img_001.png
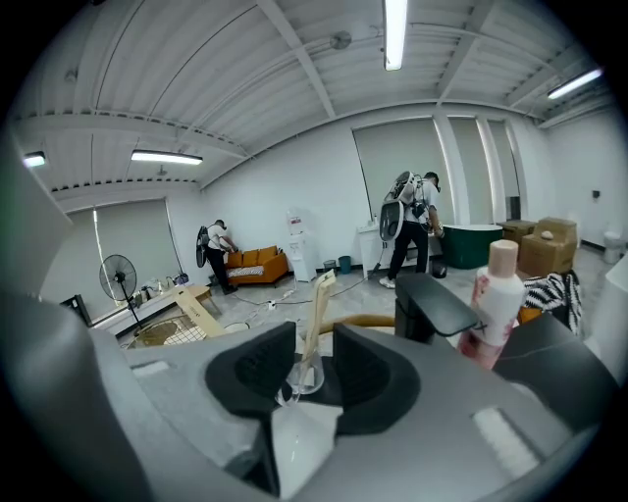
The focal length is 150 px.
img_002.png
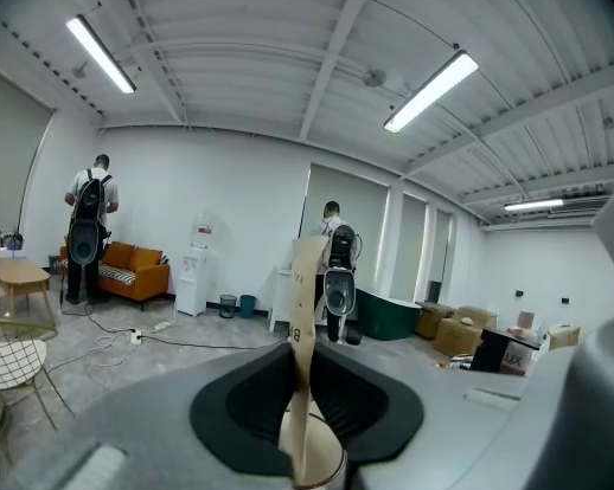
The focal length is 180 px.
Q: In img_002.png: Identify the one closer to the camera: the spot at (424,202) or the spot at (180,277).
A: the spot at (180,277)
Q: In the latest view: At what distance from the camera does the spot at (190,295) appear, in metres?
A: 1.92 m
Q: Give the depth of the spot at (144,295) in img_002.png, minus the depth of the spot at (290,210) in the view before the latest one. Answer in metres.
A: -0.90 m
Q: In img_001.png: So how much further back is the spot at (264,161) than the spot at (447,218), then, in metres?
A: 0.65 m
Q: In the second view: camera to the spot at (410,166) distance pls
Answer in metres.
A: 2.78 m
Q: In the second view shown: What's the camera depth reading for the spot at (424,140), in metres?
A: 2.16 m
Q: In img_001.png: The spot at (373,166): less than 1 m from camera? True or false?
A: false
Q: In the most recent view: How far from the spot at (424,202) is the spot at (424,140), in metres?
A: 1.55 m
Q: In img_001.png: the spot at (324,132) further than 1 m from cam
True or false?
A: true
